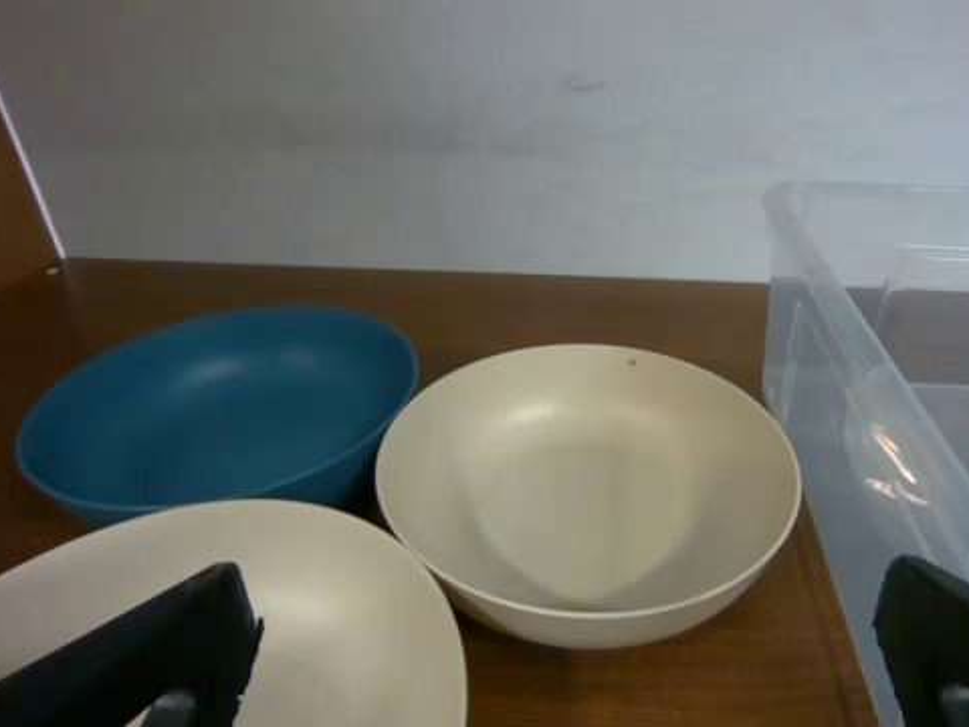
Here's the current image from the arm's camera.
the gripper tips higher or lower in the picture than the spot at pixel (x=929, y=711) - higher
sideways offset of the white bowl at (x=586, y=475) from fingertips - right: 0.7 centimetres
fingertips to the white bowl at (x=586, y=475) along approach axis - 23.5 centimetres
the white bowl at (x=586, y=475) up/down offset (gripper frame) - down: 14.7 centimetres
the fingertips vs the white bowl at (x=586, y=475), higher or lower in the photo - lower
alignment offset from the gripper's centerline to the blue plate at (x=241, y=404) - left: 21.7 centimetres / down: 13.9 centimetres
